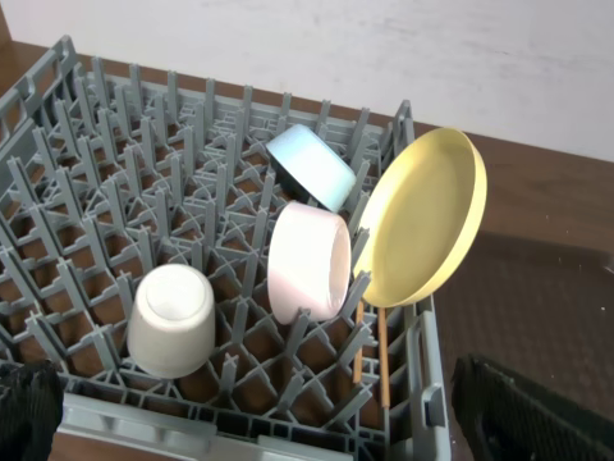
Planning a pinch grasp on the small white cup at <170, 327>: how wide is it?
(A) 2.4 cm (B) 6.4 cm (C) 1.5 cm (D) 3.9 cm

B

Actual length of the light blue bowl, please.
(A) 10.2 cm (B) 4.9 cm

A

Between the small white cup at <170, 327> and the yellow plate, which is further from where the shot was taken?
(A) the small white cup (B) the yellow plate

B

Is the light blue bowl's width bigger than 2.2 cm?
(A) Yes (B) No

A

distance camera the brown tray
(A) 16.2 cm (B) 48.8 cm (C) 28.1 cm (D) 9.4 cm

B

